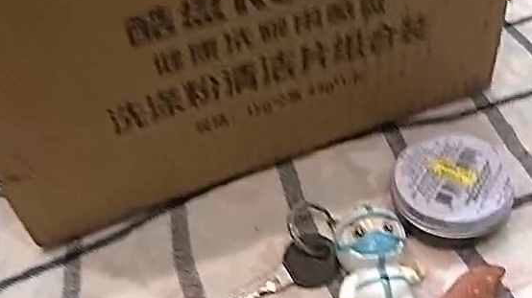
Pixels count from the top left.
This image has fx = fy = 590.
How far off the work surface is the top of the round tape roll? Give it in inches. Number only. 0.8
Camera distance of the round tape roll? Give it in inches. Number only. 9.0
